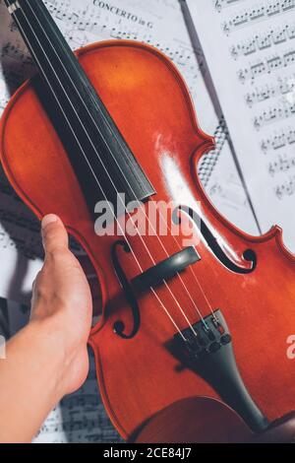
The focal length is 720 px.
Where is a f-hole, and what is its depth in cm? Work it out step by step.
Position in the image: (214, 242)
Edge pixels: (176, 208), (251, 272)
Span in pixels = √((251 - 176)² + (272 - 208)²) = 99 px
True span ≈ 8.0 cm
Depth = focal length × true span / span in pixels = 720 × 8.0 / 99 = 58.2 cm
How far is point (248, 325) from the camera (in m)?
0.56
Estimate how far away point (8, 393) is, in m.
0.50
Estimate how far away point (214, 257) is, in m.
0.58
